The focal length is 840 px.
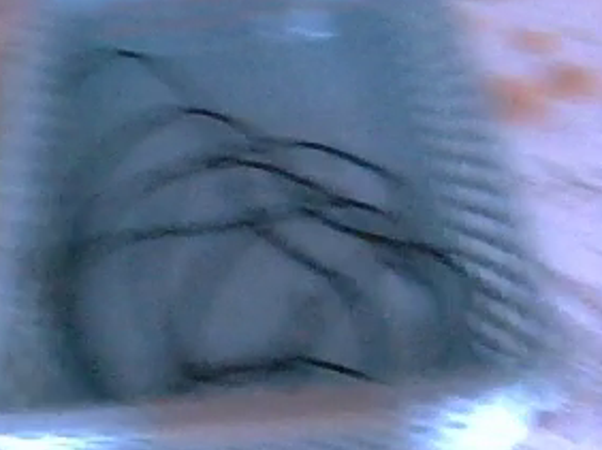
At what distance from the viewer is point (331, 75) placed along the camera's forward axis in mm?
482

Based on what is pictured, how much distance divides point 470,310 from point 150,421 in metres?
0.157

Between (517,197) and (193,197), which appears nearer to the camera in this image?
(517,197)

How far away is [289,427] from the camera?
275mm

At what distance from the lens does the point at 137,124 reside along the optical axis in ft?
1.518

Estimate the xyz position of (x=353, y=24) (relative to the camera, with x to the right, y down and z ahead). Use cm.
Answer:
(3.0, -11.9, 49.5)

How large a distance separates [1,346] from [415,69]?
26.3cm

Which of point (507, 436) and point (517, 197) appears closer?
point (517, 197)

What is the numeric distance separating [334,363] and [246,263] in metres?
0.068

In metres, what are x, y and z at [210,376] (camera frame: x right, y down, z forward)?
(-0.041, 0.067, 0.370)

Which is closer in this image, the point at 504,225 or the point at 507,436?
the point at 504,225

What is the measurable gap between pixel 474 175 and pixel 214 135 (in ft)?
0.537

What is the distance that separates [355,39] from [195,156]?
0.125m

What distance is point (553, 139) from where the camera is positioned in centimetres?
45.4

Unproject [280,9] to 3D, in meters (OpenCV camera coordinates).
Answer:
(-0.013, -0.127, 0.488)

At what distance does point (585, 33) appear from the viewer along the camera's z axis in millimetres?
504

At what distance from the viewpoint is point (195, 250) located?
0.410 metres

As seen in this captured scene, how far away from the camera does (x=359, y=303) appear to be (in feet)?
1.280

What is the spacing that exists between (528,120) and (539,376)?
0.714ft

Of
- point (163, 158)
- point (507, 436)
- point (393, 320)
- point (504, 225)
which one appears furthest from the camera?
point (163, 158)

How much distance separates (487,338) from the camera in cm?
34.3

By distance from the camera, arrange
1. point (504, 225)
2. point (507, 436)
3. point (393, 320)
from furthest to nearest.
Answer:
point (393, 320), point (507, 436), point (504, 225)

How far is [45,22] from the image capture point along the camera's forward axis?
424 mm
